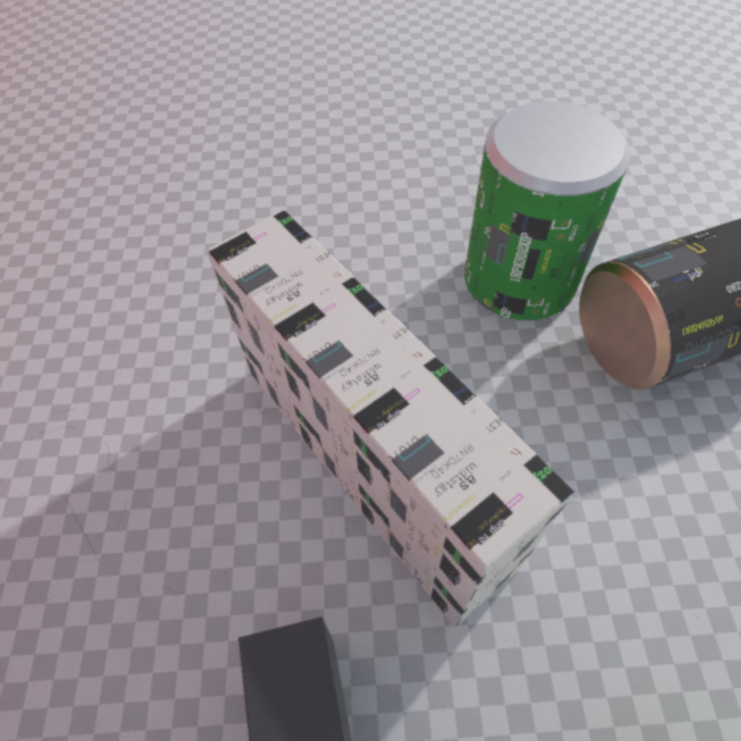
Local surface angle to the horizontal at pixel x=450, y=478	0 degrees
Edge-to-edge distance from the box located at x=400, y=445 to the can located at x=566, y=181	10.0 centimeters
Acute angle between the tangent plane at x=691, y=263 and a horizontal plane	3 degrees
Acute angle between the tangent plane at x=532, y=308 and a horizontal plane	90 degrees
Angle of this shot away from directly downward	33 degrees
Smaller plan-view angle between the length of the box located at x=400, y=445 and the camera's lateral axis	52 degrees
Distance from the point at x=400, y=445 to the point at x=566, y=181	16.3 centimeters
